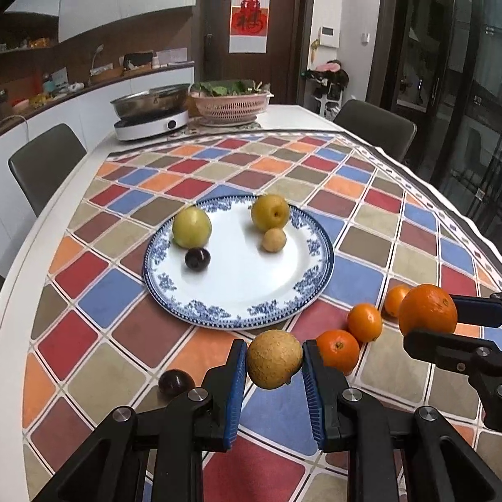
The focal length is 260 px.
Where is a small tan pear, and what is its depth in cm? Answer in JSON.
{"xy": [274, 365], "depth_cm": 10.3}
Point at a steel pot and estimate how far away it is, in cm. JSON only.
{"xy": [151, 106], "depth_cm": 53.7}
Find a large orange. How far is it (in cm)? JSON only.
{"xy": [428, 310], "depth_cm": 12.4}
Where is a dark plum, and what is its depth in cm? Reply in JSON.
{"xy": [175, 382], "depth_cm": 17.2}
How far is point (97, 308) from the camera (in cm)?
23.4
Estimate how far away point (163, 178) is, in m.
0.43
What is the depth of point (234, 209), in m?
0.35
